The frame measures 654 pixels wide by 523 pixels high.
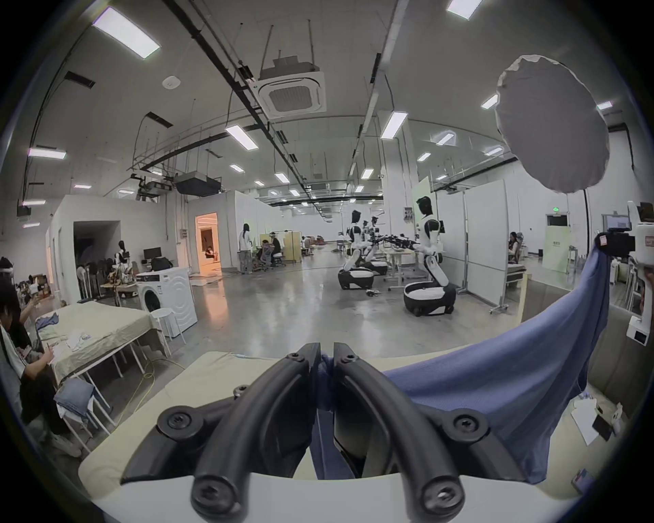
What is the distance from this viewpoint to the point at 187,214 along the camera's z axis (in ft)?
21.28

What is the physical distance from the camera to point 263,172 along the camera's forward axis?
7.95 meters

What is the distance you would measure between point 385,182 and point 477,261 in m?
4.17

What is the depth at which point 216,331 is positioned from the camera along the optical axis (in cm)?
225.1

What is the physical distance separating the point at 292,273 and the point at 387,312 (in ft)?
13.36

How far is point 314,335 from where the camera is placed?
7.199 ft

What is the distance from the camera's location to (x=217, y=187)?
246.51 inches

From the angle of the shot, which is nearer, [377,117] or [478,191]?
[478,191]

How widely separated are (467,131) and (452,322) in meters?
7.90

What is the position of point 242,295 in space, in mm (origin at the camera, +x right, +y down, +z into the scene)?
(-1870, 723, 3940)

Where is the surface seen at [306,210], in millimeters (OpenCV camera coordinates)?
(-907, -2268, 8279)

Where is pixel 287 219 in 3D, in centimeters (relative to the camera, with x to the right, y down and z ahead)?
(-175.5, -190.3, 829.8)

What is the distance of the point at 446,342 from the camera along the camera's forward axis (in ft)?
5.45

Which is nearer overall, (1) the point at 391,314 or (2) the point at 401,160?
(1) the point at 391,314

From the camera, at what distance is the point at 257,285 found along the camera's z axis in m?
4.80

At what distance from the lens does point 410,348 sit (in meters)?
1.70

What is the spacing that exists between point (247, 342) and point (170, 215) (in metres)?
6.84

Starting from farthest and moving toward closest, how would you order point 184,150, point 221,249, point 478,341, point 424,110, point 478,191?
point 221,249 → point 424,110 → point 184,150 → point 478,191 → point 478,341

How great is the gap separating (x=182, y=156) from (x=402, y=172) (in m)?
8.16

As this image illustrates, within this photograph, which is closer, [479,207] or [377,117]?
[479,207]

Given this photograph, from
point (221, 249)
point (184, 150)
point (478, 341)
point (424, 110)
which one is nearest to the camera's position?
point (478, 341)

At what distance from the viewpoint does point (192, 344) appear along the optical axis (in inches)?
72.89

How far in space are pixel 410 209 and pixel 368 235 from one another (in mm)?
2380
